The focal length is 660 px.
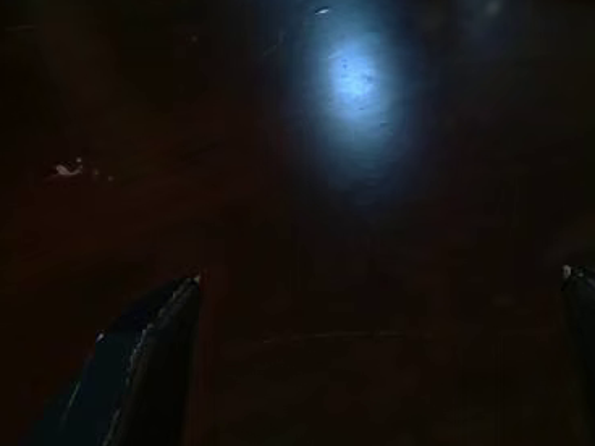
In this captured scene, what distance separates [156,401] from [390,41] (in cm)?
23.7

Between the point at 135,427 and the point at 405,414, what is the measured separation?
0.330 feet

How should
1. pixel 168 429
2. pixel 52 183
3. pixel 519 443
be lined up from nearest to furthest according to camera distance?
pixel 168 429
pixel 519 443
pixel 52 183

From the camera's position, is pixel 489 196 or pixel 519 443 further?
pixel 489 196

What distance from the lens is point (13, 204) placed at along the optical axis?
0.253 metres

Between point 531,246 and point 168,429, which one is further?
point 531,246

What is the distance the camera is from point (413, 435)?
0.158 metres

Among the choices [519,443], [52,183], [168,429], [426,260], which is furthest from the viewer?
[52,183]

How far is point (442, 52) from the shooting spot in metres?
0.274

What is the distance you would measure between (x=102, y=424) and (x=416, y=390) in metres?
0.110

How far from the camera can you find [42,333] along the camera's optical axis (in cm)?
20.4

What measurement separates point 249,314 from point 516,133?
11.5 centimetres

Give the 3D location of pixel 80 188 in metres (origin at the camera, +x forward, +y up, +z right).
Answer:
(0.253, 0.013, -0.082)

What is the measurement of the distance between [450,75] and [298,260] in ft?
0.361

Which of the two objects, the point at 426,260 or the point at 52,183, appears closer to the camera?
the point at 426,260

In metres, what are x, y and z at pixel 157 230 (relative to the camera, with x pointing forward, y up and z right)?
(0.226, -0.003, -0.047)

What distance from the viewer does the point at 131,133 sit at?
10.72 inches

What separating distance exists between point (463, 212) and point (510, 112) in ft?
0.180

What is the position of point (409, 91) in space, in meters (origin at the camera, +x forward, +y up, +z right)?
(0.258, 0.052, 0.045)

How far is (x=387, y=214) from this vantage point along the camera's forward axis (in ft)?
0.695

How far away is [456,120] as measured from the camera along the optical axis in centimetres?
23.9

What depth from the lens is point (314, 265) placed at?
201 mm

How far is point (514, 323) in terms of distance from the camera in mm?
174
